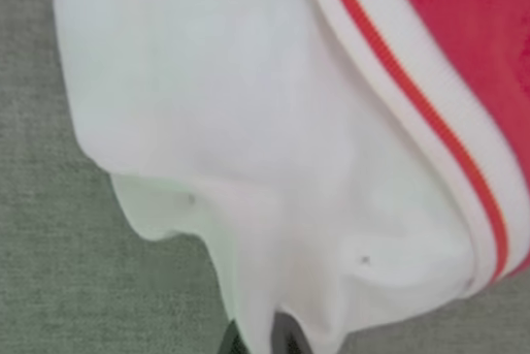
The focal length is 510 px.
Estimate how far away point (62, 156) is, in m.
0.111
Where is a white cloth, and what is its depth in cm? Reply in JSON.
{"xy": [195, 103], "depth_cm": 10.2}
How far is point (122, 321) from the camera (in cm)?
12.2
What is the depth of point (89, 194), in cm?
11.4
